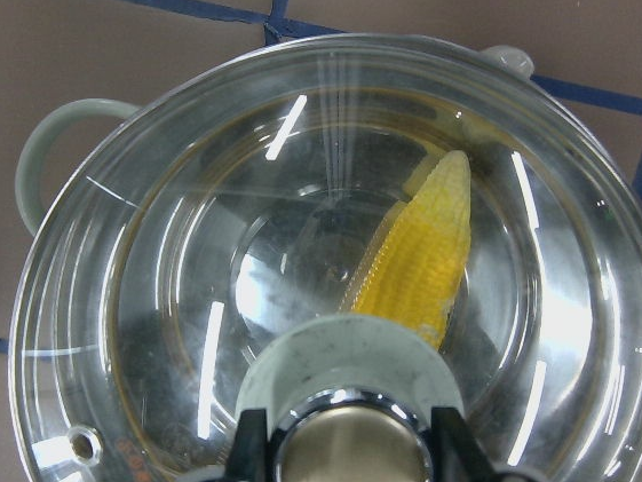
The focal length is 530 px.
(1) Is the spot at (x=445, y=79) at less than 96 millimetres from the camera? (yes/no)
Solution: No.
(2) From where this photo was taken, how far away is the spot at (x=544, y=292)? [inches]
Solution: 9.5 inches.
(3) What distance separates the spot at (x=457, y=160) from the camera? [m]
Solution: 0.240 metres.
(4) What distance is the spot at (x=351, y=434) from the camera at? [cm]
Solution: 13.2 centimetres.
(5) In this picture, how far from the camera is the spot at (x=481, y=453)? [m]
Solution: 0.126 metres.
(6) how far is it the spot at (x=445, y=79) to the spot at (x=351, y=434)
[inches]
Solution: 5.2 inches.
